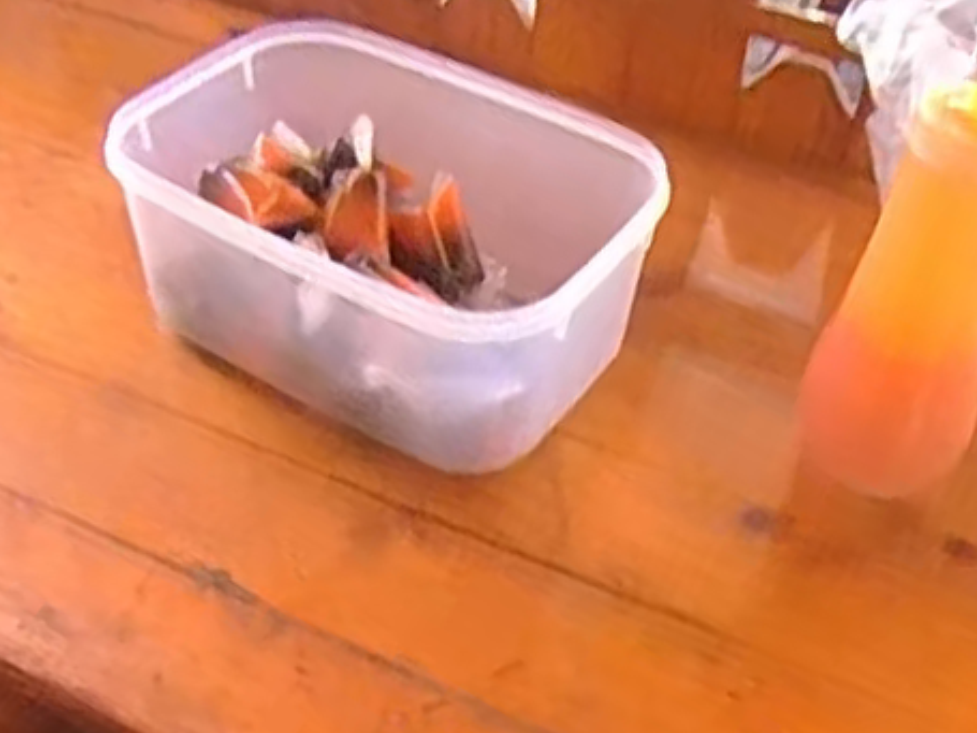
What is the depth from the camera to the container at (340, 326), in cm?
60.7
